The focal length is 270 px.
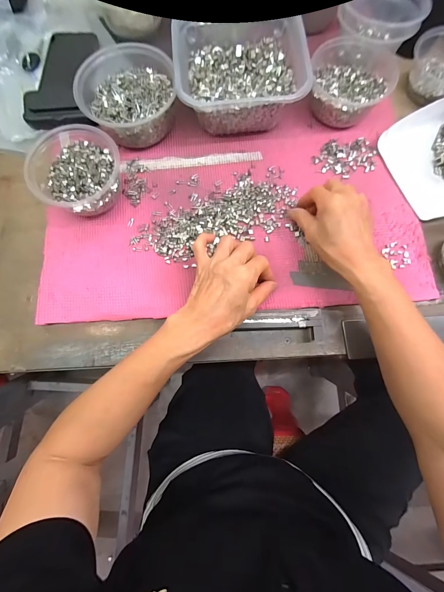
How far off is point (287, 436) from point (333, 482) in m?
0.11

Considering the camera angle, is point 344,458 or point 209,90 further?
point 344,458

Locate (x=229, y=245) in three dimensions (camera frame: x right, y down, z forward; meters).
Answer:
(0.009, -0.060, 0.326)

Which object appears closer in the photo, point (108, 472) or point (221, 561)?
point (221, 561)

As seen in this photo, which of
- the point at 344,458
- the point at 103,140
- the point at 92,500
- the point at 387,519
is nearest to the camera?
the point at 92,500

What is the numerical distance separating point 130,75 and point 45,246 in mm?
263

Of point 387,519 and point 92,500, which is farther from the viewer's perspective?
point 387,519

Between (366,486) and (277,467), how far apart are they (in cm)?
18.4

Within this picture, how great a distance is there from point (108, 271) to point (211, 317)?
178 mm

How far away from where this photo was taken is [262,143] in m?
0.42

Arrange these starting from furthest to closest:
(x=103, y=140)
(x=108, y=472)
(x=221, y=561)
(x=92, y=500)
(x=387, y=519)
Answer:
(x=108, y=472) > (x=387, y=519) > (x=103, y=140) > (x=92, y=500) > (x=221, y=561)

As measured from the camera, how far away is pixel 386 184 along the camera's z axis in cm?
39.4

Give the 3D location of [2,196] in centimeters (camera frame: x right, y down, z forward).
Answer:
(-32.9, -14.9, 41.1)

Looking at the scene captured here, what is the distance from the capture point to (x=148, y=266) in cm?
37.4

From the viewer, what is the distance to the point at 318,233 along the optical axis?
0.32m

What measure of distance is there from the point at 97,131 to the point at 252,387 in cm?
54.2

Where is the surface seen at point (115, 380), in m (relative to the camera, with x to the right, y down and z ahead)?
(-0.115, 0.091, 0.296)

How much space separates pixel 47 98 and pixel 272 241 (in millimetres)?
409

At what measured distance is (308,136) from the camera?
1.368 feet

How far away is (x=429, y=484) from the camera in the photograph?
0.27 m

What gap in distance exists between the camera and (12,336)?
0.37 metres

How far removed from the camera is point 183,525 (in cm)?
27.8

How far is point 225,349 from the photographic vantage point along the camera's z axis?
36.0 cm
